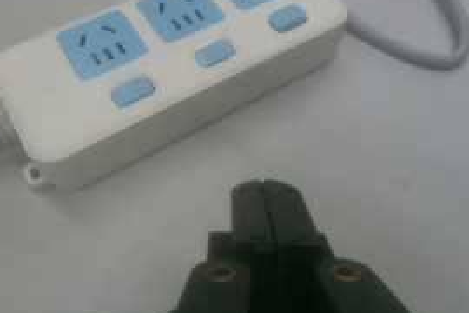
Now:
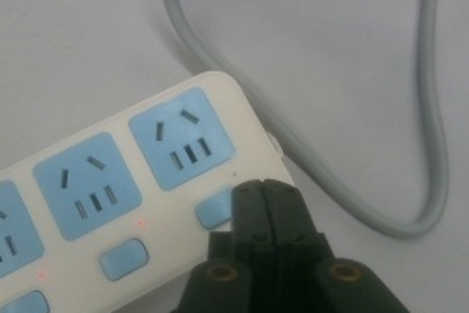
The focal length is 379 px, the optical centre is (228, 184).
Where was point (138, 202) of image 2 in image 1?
[221, 18]
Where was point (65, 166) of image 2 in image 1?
[161, 0]
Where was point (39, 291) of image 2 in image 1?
[144, 76]
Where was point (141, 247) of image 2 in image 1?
[227, 45]
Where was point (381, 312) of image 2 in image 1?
on the gripper
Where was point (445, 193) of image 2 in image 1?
out of view
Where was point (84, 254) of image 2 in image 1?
[181, 51]
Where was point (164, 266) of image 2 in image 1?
[248, 56]
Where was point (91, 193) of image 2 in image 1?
[183, 15]
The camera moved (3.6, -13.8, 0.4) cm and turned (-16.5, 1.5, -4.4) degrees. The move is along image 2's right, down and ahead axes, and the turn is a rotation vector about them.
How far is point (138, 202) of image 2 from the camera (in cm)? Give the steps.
In image 1: (221, 18)
Lens distortion: small
Corrected for the turn = (221, 18) rotated by (16.5, -1.5, 4.4) degrees = (229, -136)
Shift in y = -136 − 202 = -338 px
Pixels from centre = -136 − 184 = -320 px
Depth = (focal length × move down − pixels from centre × move ahead) / shift = (379 × (-13.8) − (-320) × 0.4) / (-338) = (-5230.2 − (-128)) / (-338) = -5102.2 / (-338) = 15.1 cm
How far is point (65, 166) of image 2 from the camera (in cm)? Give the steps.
In image 1: (161, 0)
Lens distortion: small
Corrected for the turn = (161, 0) rotated by (16.5, -1.5, 4.4) degrees = (157, -170)
Shift in y = -170 − 166 = -336 px
Pixels from centre = -170 − 184 = -354 px
Depth = (focal length × move down − pixels from centre × move ahead) / shift = (379 × (-13.8) − (-354) × 0.4) / (-336) = (-5230.2 − (-141.6)) / (-336) = -5088.6 / (-336) = 15.1 cm
